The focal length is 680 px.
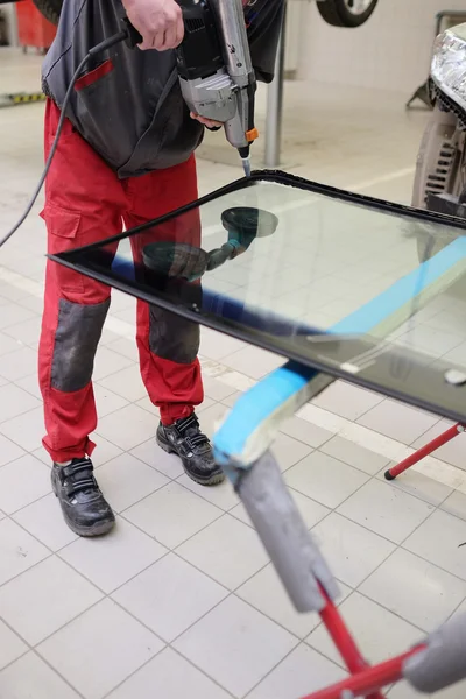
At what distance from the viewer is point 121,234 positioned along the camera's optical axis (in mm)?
1095

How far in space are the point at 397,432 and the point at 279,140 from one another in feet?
10.5

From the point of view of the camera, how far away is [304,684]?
1.25m

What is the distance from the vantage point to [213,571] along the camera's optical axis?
1483 mm

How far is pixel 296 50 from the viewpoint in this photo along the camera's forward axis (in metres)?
8.55

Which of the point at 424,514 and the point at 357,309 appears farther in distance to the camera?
the point at 424,514

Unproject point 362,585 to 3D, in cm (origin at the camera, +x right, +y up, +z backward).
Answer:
(28, -51, -146)

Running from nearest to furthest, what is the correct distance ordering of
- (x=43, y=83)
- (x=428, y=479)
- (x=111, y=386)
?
(x=43, y=83) < (x=428, y=479) < (x=111, y=386)

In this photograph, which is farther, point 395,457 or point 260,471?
point 395,457

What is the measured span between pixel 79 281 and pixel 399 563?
3.07 feet

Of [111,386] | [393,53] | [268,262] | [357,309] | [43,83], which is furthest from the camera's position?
[393,53]

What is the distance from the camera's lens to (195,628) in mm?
1349

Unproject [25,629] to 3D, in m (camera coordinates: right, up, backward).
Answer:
(-0.41, -0.55, -1.34)

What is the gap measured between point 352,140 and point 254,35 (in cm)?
428

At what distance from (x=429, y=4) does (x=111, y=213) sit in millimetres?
7108

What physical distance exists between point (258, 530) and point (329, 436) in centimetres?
118

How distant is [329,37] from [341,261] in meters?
7.91

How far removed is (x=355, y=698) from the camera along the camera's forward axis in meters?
0.91

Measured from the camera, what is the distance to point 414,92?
744 centimetres

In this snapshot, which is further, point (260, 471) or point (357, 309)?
point (357, 309)

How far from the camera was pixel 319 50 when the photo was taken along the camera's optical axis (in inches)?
329

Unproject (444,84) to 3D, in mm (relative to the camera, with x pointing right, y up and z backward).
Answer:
(663, 831, -2137)

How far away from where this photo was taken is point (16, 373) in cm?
220
